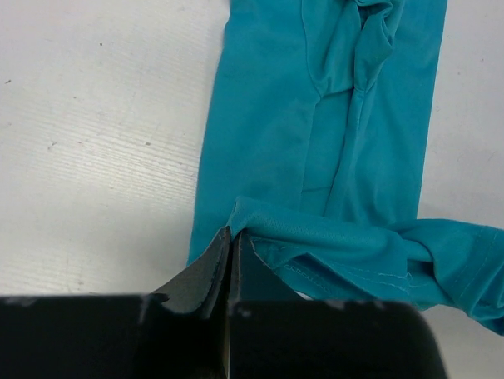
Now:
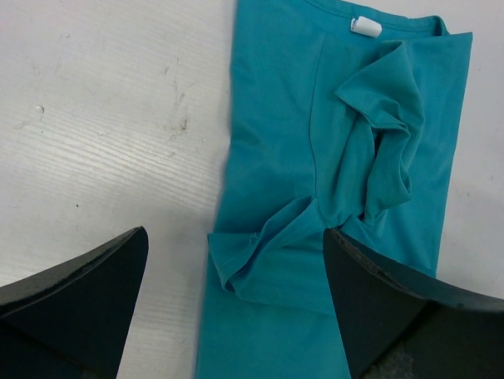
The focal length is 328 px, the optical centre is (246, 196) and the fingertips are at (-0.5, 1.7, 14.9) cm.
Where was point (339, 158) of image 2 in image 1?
[329, 37]
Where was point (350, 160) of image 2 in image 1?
[339, 37]
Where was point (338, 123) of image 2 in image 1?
[328, 4]
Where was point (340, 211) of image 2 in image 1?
[330, 76]
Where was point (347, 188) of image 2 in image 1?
[336, 60]
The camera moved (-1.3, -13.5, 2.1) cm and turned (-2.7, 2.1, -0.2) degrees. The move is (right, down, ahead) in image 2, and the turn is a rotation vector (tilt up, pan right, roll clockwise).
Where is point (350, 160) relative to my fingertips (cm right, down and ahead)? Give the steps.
In image 1: (339, 37)
Lens distortion: small
Corrected for the turn = (339, 37) rotated by (2.7, -2.1, 0.2) degrees = (329, 19)
Parallax in y = 19 − 160 = -141 px
Pixels from centre = 19 − 196 = -177 px
Depth = (focal length × move down − pixels from centre × move ahead) / parallax = (328 × (-13.5) − (-177) × 2.1) / (-141) = (-4428 − (-371.7)) / (-141) = -4056.3 / (-141) = 28.8 cm
Right of the camera = (x − centre x) × depth / focal length = (350 − 246) × 28.8 / 328 = 9.1 cm
Down from the camera = (y − centre y) × depth / focal length = (160 − 196) × 28.8 / 328 = -3.2 cm
Offset = (right, down, depth) − fingertips = (9.1, -3.2, 28.8) − (-0.5, 1.7, 14.9) = (9.6, -4.9, 13.9) cm
Would closing now pinch that exact spot? no
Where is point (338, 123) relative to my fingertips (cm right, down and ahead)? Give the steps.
In image 1: (328, 4)
Lens distortion: small
Corrected for the turn = (328, 4) rotated by (2.7, -2.1, 0.2) degrees = (318, -15)
Parallax in y = -15 − 123 = -138 px
Pixels from centre = -15 − 196 = -211 px
Depth = (focal length × move down − pixels from centre × move ahead) / parallax = (328 × (-13.5) − (-211) × 2.1) / (-138) = (-4428 − (-443.1)) / (-138) = -3984.9 / (-138) = 28.9 cm
Right of the camera = (x − centre x) × depth / focal length = (338 − 246) × 28.9 / 328 = 8.1 cm
Down from the camera = (y − centre y) × depth / focal length = (123 − 196) × 28.9 / 328 = -6.4 cm
Offset = (right, down, depth) − fingertips = (8.1, -6.4, 28.9) − (-0.5, 1.7, 14.9) = (8.6, -8.1, 14.0) cm
Would closing now pinch that exact spot? no
